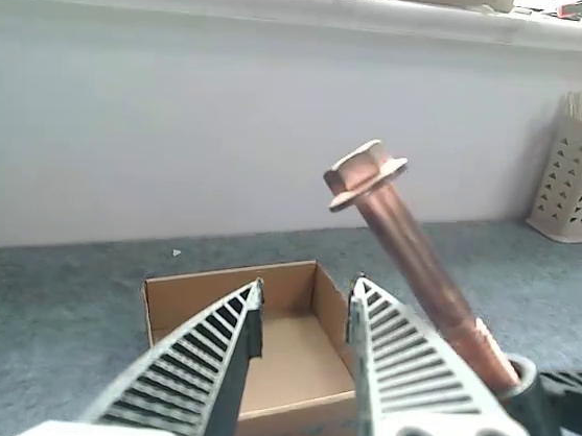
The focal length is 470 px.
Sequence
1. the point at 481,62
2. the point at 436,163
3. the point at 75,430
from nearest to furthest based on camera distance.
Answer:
the point at 75,430 < the point at 481,62 < the point at 436,163

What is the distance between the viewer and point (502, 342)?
43.8cm

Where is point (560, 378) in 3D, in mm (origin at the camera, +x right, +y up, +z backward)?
(71, -42, -124)

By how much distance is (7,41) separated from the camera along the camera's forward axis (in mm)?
397

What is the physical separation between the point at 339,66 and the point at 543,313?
33.0 centimetres

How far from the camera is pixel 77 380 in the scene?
345mm

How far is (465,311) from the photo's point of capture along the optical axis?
0.352 feet

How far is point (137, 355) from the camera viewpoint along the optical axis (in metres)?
0.37

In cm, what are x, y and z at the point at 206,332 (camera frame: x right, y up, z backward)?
(-1.8, -2.4, -10.1)

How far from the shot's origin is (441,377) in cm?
9.5

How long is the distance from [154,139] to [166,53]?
0.08m

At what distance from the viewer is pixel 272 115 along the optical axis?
0.49m

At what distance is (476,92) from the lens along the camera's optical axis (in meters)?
0.55

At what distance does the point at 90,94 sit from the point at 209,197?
15.7 cm

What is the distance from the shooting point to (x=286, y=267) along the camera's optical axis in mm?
416

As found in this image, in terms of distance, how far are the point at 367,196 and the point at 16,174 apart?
45.1 cm

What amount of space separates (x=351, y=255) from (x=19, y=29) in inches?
15.28

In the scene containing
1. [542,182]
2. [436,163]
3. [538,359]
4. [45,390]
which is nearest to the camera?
[45,390]

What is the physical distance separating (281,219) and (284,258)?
0.196 feet

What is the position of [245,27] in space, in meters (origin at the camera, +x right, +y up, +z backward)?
(-0.043, 0.178, -0.443)

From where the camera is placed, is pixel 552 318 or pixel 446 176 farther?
pixel 446 176

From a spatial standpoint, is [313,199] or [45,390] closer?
[45,390]

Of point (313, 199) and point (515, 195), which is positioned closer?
point (313, 199)
